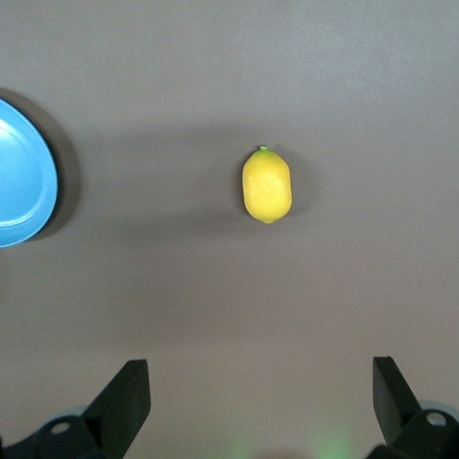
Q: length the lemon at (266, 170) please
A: 92mm.
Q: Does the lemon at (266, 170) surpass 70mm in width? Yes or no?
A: No.
